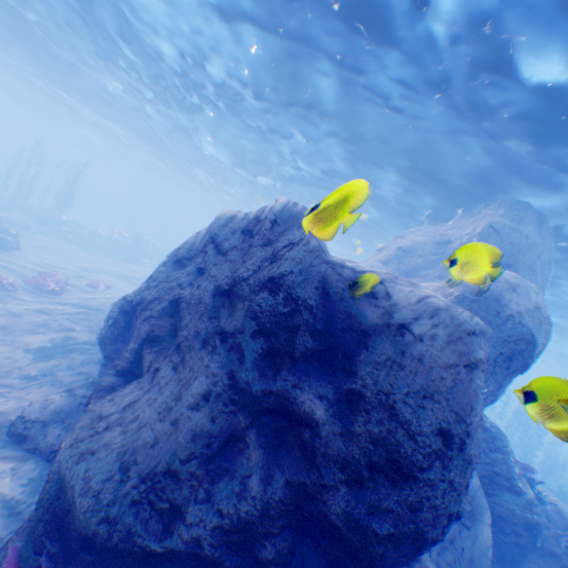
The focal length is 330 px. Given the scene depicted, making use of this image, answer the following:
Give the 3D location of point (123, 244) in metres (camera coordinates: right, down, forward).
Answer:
(-18.83, -4.57, 38.69)

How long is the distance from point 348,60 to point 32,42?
24249 mm

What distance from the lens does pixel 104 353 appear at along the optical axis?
27.9ft

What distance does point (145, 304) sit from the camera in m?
7.38

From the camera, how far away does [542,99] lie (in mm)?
8332

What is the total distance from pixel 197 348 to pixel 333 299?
2339 mm

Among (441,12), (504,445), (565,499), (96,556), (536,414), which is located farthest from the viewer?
(565,499)

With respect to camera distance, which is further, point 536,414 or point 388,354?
point 388,354

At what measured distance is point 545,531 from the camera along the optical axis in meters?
8.72

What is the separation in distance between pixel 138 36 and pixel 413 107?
41.9 ft

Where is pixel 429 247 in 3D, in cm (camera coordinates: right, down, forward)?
(609, -154, 1368)

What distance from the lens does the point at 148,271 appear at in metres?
32.3

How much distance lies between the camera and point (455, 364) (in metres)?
4.10

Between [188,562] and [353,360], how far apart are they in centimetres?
352

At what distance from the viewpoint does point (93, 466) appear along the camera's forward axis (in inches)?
177

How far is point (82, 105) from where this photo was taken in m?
32.4

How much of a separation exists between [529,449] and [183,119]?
36.1 m

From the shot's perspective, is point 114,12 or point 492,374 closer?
point 492,374

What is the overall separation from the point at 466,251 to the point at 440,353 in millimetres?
1704

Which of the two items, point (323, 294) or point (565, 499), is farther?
point (565, 499)

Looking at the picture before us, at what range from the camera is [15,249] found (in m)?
20.8

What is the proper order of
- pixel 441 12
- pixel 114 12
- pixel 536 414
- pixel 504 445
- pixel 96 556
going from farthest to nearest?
pixel 114 12
pixel 504 445
pixel 441 12
pixel 96 556
pixel 536 414

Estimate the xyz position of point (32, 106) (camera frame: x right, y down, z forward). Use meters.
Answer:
(-36.30, -25.61, 47.47)
